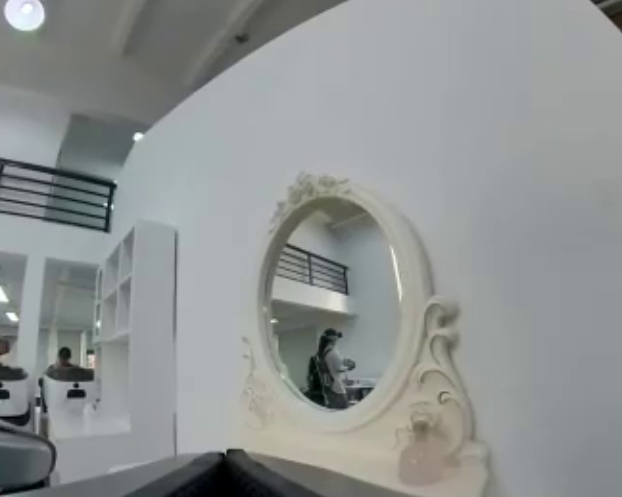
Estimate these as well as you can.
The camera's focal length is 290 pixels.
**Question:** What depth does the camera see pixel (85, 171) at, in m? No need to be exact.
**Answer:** About 3.65 metres.

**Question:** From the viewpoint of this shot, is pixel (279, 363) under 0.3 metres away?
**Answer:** no

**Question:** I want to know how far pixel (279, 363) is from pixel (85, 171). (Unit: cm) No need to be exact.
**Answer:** 463 centimetres

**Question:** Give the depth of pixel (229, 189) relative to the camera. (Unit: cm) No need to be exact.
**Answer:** Roughly 125 centimetres.

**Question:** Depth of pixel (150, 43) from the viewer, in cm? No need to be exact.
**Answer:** Looks like 388 centimetres.

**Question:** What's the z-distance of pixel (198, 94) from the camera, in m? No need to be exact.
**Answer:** Depth: 1.83 metres.

